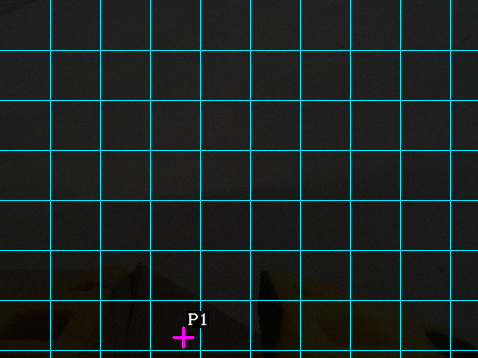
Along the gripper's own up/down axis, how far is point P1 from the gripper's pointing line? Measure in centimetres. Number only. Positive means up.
-3.9
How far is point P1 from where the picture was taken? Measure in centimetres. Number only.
12.8
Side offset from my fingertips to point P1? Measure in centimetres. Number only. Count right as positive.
-0.5
